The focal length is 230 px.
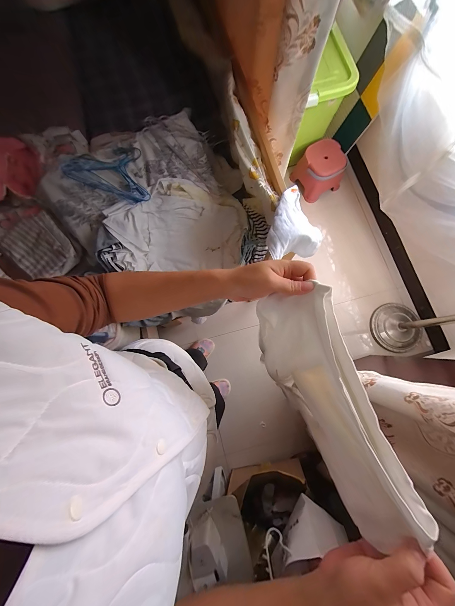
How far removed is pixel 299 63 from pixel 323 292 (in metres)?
0.704

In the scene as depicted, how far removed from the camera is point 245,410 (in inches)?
49.47

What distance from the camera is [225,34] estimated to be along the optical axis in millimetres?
809

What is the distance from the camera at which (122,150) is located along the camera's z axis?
2.694 feet

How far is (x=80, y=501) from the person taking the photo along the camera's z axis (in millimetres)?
146

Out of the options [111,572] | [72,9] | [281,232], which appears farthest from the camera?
[72,9]

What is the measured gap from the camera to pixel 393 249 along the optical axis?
1.372 m

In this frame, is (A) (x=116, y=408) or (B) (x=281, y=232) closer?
(A) (x=116, y=408)

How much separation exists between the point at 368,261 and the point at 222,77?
132.8cm

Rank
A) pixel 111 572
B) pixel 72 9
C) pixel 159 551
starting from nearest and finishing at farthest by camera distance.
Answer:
pixel 111 572, pixel 159 551, pixel 72 9

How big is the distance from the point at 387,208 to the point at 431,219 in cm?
21.0

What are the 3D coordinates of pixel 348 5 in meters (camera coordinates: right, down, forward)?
(0.570, -1.403, 1.066)

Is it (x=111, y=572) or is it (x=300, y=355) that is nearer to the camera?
(x=111, y=572)

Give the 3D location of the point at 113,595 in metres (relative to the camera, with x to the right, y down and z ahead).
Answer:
(-0.073, 0.188, 0.146)

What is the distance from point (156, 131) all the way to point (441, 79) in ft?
3.784

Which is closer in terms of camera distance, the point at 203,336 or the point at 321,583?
the point at 321,583

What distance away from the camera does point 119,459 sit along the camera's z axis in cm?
18.0

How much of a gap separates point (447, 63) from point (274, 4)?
76.6 cm

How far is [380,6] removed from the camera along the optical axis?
3.509 ft

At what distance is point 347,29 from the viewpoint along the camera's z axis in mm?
1157

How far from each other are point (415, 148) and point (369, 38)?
0.699m

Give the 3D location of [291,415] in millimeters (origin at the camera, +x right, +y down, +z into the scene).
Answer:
(331, 580, 1167)

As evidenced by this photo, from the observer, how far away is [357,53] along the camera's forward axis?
1.244 meters
